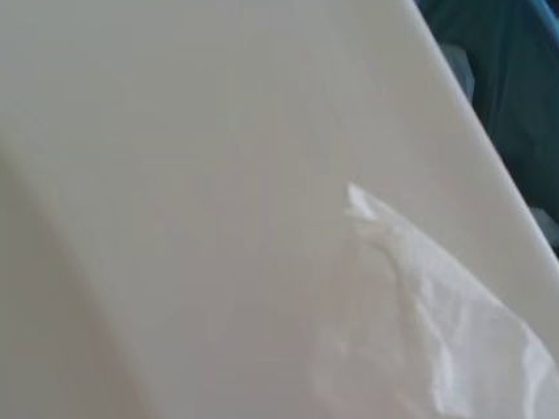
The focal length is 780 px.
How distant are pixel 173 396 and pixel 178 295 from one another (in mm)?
34

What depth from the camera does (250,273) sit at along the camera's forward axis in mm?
267

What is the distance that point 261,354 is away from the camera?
0.862 ft

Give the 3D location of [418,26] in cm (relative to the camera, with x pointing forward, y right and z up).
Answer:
(28.0, 4.9, 6.5)

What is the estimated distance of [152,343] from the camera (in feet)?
0.872

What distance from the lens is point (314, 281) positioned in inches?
10.47

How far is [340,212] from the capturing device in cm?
26.7

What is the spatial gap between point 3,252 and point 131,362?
6.5cm

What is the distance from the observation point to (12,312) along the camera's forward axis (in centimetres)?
28.6

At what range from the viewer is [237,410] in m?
0.261

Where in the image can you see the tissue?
[444,407]

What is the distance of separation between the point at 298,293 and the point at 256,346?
23mm

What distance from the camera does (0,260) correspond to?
28.7 centimetres

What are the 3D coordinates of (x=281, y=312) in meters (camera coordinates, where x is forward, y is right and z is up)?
(0.265, 0.001, -0.035)
